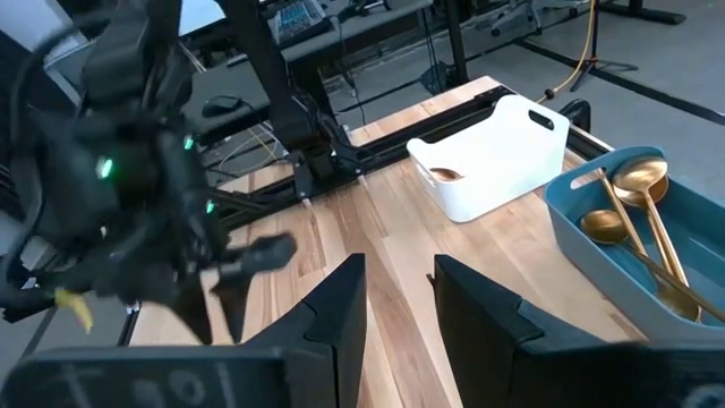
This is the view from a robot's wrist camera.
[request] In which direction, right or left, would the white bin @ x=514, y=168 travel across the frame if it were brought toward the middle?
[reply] Left.
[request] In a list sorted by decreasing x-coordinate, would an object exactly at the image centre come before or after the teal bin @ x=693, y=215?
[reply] After.
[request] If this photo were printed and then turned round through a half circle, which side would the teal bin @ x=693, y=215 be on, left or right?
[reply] Left.
